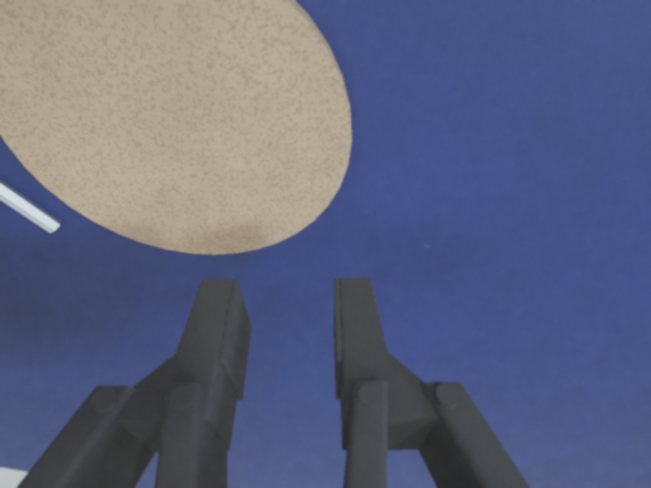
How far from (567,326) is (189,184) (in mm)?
176

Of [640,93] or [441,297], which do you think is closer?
[640,93]

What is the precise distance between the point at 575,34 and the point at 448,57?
0.028 meters

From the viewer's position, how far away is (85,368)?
0.721ft

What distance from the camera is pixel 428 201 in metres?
0.131

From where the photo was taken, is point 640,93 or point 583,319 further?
point 583,319

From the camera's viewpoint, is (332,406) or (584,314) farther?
(332,406)

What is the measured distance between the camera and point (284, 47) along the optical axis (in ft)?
0.298

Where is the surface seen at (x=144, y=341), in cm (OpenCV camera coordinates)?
(-8.8, 4.7, 19.8)

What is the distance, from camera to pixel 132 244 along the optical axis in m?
0.146

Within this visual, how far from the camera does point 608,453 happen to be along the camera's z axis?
340 millimetres

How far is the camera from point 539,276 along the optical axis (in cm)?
16.0

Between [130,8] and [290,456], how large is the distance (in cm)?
34.9

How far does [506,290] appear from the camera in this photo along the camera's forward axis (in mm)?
167

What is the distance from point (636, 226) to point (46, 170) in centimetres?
18.9

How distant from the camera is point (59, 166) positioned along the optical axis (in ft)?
0.378

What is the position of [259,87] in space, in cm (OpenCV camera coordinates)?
(-1.6, -3.8, 9.8)
